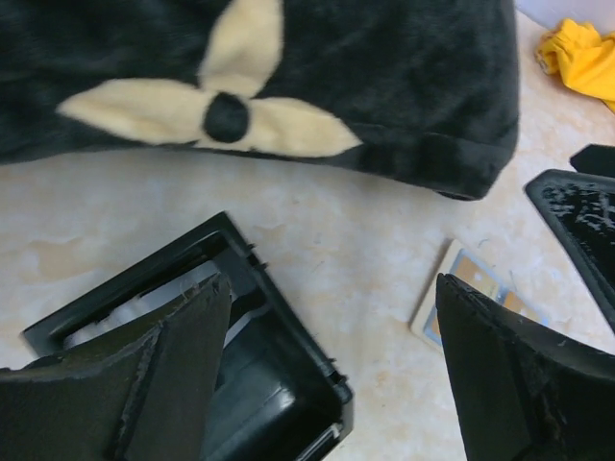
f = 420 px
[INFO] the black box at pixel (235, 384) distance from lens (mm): 309
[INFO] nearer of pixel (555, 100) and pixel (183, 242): pixel (183, 242)
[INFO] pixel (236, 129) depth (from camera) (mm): 253
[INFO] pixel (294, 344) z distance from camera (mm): 265
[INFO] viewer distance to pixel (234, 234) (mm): 254
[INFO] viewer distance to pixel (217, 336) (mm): 134
